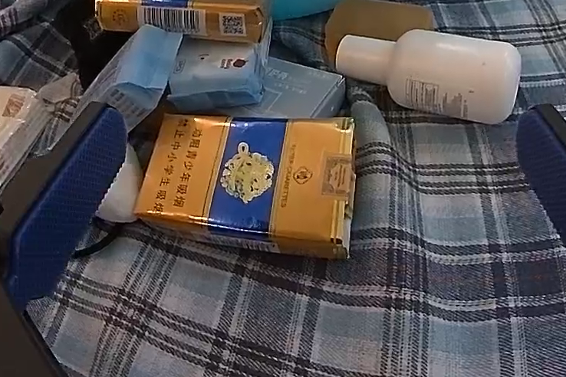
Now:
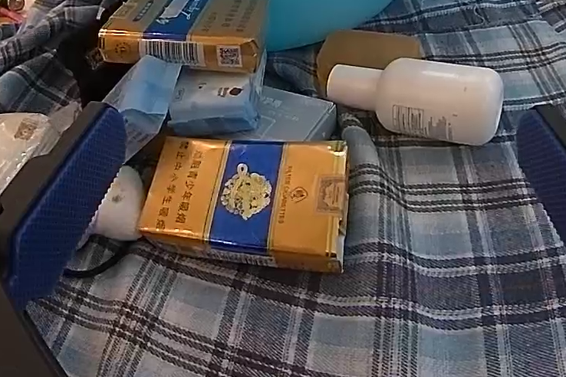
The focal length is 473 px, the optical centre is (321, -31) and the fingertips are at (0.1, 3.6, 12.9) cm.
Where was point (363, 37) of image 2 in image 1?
[373, 6]
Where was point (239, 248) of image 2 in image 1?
[240, 233]
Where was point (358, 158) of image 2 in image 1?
[368, 135]
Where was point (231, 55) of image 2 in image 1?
[235, 24]
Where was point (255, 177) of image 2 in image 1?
[257, 157]
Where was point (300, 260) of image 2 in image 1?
[303, 247]
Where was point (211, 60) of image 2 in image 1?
[213, 28]
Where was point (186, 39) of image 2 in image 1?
[187, 6]
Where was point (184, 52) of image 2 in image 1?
[185, 20]
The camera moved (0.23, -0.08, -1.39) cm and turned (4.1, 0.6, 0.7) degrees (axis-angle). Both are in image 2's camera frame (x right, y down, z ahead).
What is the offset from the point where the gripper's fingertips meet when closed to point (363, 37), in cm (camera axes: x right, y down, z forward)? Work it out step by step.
In image 1: (373, 6)
Lens distortion: small
With the camera's turn undone = (373, 6) rotated by (-4.1, -0.6, -0.7) degrees = (369, 40)
Shift in x = 369 - 363 = 6 px, too small to triangulate
Depth ~ 29.1 cm
Right of the camera = (x - centre x) * depth / focal length = (363 - 321) * 29.1 / 473 = 2.6 cm
Down from the camera = (y - centre y) * depth / focal length = (37 - (-31)) * 29.1 / 473 = 4.2 cm
From the fingertips = (right, down, depth) - fingertips = (2.6, 4.2, 29.1) - (0.1, 3.6, 12.9) = (2.5, 0.6, 16.2) cm
Would the fingertips close on that exact spot? no
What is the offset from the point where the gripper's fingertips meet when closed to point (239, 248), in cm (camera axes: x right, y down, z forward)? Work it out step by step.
In image 1: (240, 233)
Lens distortion: too large to triangulate
Depth ~ 15.9 cm
Right of the camera ~ -3.2 cm
Down from the camera ~ 10.9 cm
From the fingertips = (right, down, depth) - fingertips = (-3.2, 10.9, 15.9) - (0.1, 3.6, 12.9) = (-3.3, 7.3, 3.0) cm
Would the fingertips close on that exact spot? no
